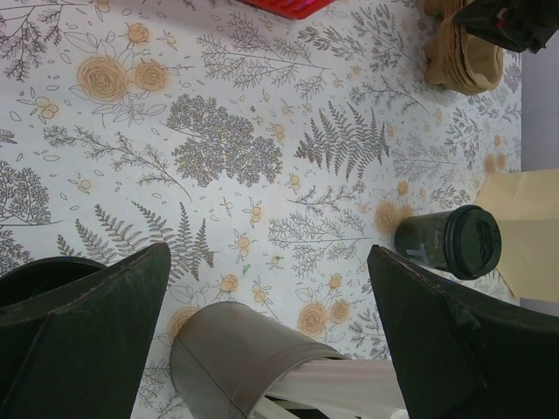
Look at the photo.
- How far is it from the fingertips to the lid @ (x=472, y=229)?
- 33.5 centimeters.
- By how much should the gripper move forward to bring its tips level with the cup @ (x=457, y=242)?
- 13.8 centimeters.
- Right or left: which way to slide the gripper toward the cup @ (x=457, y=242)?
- Right.
